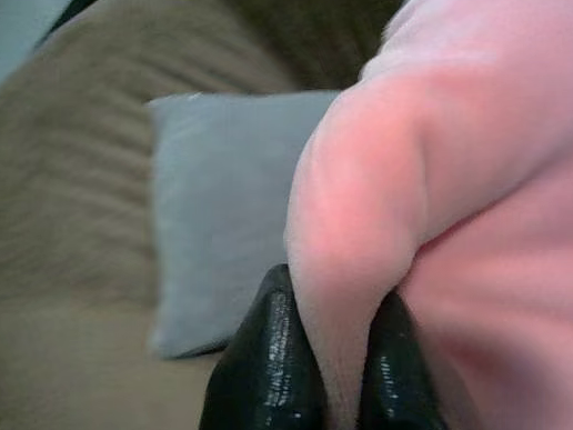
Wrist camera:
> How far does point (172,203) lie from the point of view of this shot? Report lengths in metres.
About 0.340 m
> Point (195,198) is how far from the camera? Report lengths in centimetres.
About 34.0 cm
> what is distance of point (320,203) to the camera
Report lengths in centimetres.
About 7.1 cm
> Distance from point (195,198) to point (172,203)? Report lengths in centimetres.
About 1.8 cm
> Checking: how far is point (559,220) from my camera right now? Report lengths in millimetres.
About 96 mm
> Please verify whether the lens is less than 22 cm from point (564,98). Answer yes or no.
Yes
